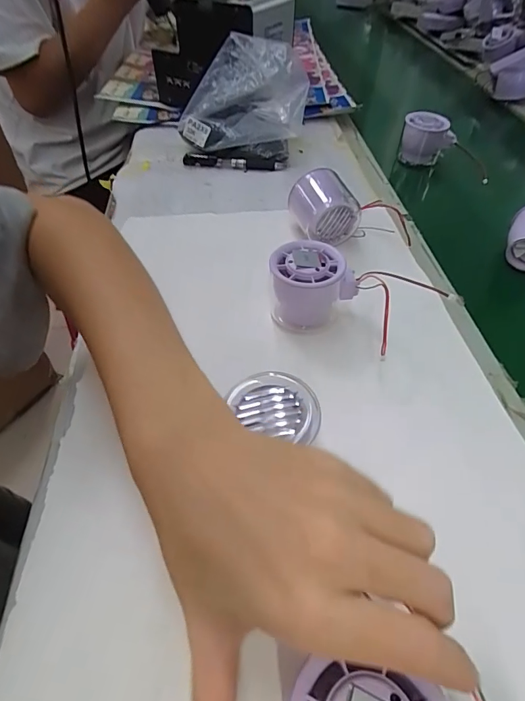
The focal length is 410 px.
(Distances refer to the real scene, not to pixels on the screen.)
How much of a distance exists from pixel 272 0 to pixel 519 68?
0.44m

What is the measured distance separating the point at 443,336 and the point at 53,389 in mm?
1173

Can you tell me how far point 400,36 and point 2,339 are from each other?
1.39 m

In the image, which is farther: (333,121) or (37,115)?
(37,115)

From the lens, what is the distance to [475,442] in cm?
28.1

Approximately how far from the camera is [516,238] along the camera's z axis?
0.41m

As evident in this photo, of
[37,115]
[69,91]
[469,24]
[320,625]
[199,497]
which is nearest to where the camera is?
[320,625]

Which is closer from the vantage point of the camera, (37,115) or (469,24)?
(37,115)

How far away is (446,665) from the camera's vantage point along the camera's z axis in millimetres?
133

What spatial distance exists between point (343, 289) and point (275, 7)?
0.53m

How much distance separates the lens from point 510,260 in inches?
16.97

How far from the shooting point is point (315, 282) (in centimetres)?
30.3

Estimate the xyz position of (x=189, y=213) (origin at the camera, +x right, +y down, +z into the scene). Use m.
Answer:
(-0.084, -0.156, 0.468)

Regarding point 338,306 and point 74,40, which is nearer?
point 338,306

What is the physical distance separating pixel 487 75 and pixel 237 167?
52.6 centimetres

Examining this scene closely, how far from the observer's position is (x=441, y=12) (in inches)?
39.57

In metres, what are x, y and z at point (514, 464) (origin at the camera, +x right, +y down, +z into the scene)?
(0.165, 0.074, 0.267)

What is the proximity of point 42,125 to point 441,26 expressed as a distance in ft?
3.31

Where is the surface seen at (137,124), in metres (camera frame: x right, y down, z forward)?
(-0.198, -0.356, 0.645)

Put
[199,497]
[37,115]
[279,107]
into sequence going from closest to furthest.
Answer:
1. [199,497]
2. [279,107]
3. [37,115]

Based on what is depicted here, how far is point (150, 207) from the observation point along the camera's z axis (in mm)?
487

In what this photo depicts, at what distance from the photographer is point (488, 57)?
80.3cm

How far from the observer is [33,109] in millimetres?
815
